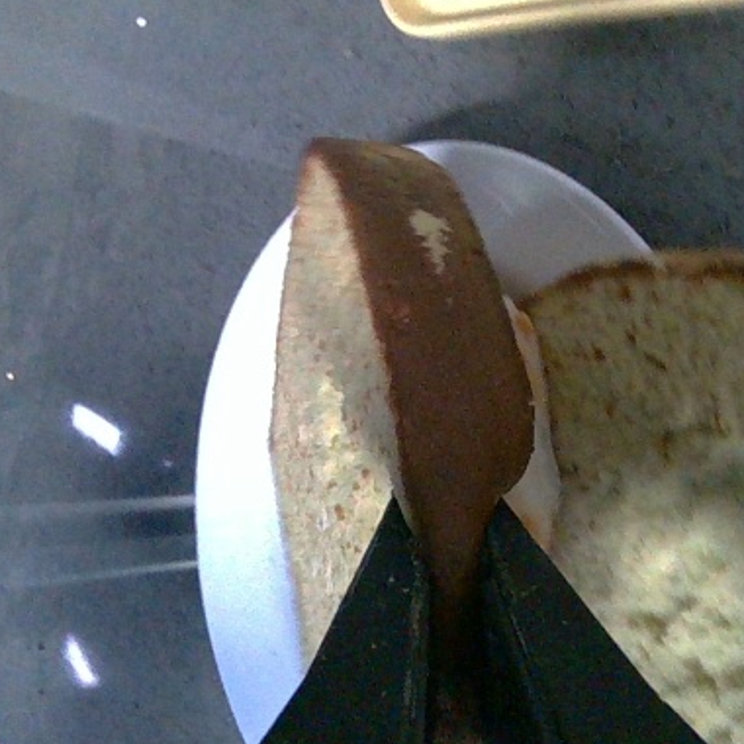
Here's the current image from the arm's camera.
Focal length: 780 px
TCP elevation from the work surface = 10.2 cm
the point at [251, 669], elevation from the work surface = 2.2 cm
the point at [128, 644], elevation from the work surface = 0.0 cm
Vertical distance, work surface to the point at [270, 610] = 2.2 cm
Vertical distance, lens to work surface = 17.7 cm
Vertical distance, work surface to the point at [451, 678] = 11.3 cm
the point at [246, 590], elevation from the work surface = 2.3 cm
